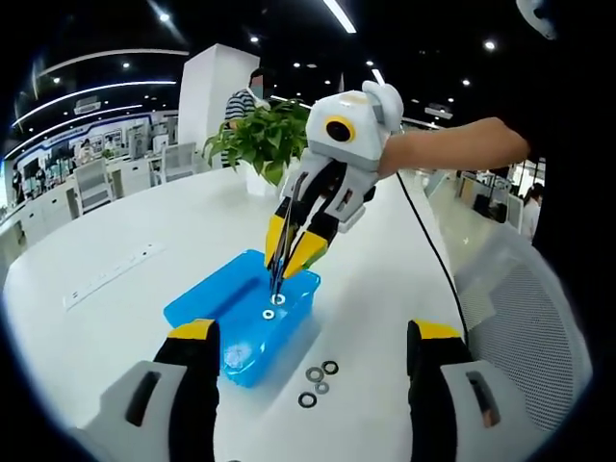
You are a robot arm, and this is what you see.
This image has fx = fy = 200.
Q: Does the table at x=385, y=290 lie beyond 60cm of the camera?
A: No.
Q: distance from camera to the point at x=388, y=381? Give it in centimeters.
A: 17.3
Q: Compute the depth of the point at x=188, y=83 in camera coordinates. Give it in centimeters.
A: 226.4
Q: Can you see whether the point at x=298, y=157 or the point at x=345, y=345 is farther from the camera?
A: point at x=298, y=157
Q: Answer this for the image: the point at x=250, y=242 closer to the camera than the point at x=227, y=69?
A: Yes.
